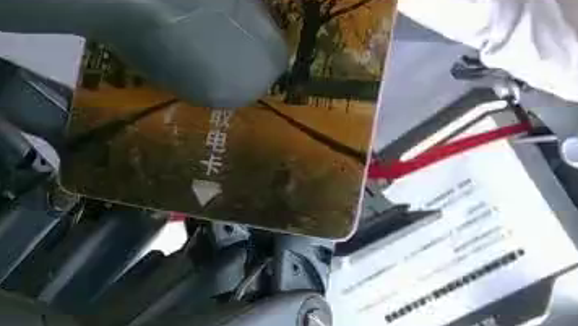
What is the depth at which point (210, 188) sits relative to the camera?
0.399 ft

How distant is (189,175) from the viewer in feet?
0.400

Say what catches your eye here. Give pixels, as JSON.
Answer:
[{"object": "card", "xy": [304, 158]}]

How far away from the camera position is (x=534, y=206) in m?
5.683

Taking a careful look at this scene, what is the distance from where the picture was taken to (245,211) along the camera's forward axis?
0.121m

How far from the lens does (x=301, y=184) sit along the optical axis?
122mm

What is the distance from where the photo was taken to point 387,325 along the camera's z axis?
5.488m

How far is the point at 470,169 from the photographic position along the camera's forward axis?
18.566ft

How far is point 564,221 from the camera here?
5.719 metres
